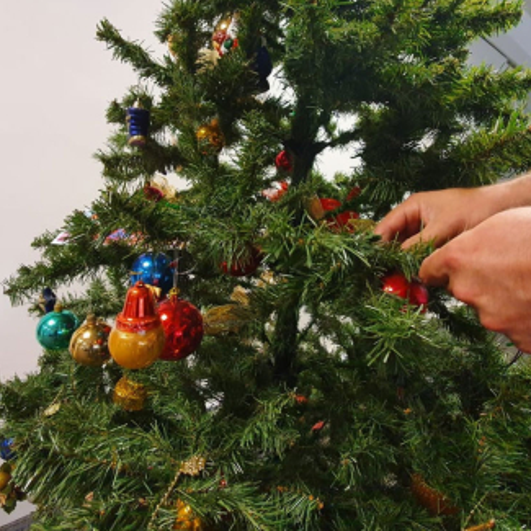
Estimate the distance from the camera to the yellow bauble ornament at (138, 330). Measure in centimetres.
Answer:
47.2
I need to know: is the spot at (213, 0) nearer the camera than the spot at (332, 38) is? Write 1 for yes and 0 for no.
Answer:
0
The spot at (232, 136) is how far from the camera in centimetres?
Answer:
63.0
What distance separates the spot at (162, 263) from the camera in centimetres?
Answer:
55.8
